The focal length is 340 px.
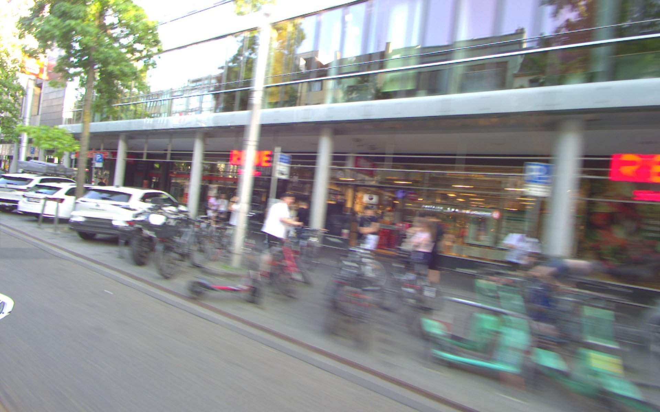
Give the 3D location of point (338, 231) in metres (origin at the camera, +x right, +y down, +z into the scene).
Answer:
(0.29, 0.64, 13.84)

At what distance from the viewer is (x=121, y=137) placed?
17.6 meters

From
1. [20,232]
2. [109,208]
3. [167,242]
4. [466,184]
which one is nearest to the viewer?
[167,242]

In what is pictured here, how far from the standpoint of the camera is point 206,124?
521 inches

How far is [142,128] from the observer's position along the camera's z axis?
51.4 ft

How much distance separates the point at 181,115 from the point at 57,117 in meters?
12.3

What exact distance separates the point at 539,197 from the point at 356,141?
5.81 meters

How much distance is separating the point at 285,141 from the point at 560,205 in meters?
9.17

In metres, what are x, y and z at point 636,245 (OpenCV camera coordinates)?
(8.09, 0.77, 9.01)

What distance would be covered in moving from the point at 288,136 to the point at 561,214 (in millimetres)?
8651

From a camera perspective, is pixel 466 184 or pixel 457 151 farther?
pixel 466 184

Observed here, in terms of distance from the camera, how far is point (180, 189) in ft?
68.7

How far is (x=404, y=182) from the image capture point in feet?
48.6

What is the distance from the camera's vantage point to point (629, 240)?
9.08m

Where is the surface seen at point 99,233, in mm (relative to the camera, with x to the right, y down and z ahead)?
(-6086, 477, 8919)

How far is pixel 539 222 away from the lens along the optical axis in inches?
399

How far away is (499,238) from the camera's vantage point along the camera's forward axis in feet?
39.2

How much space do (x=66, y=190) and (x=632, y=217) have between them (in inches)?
703

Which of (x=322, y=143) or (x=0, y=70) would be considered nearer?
(x=322, y=143)

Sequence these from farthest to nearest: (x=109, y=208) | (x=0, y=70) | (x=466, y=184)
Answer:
(x=0, y=70)
(x=466, y=184)
(x=109, y=208)

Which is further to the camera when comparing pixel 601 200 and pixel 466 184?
pixel 466 184

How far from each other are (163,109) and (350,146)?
9.21 meters

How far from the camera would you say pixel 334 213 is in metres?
14.0
